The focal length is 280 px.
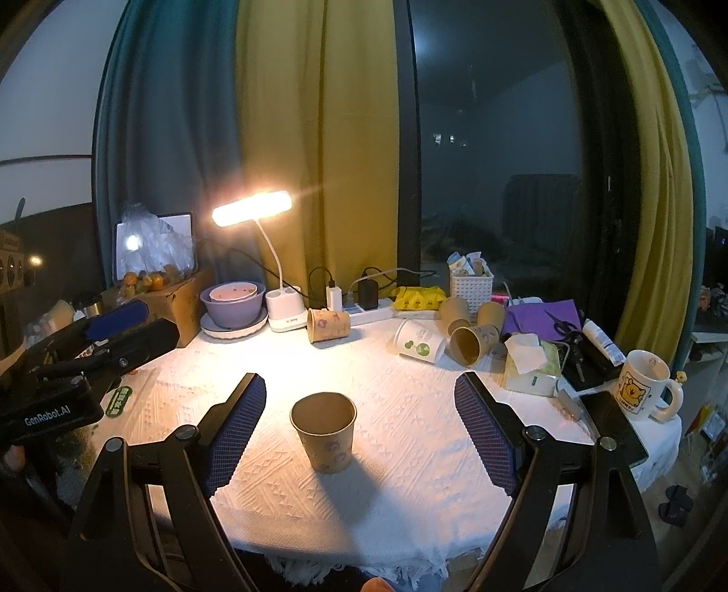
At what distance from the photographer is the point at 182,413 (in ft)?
1.169

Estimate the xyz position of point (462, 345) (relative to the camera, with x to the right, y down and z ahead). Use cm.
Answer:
(19.4, 9.0, 50.9)

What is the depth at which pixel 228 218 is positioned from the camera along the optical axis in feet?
1.577

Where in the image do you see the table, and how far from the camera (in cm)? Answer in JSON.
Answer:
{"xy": [409, 455], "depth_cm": 31.0}

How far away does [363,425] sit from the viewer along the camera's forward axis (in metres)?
0.367

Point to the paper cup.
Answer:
(324,432)

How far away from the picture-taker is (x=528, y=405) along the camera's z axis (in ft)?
1.167

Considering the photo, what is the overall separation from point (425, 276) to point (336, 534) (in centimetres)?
65.8

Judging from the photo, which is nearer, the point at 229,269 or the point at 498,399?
the point at 498,399

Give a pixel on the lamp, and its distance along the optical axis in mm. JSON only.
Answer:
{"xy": [251, 207], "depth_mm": 479}

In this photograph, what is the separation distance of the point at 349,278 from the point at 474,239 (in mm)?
398

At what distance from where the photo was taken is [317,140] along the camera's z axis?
57.0cm

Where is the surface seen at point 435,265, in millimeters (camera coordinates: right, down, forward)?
(215, -95, 781)

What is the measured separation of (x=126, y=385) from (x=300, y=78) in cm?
74.5

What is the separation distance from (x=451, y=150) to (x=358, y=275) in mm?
437

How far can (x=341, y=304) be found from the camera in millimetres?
665

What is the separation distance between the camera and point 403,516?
0.227m

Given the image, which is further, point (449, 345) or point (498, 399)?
point (449, 345)

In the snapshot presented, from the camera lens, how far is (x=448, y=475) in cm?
27.3

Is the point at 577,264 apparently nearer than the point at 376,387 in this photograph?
No
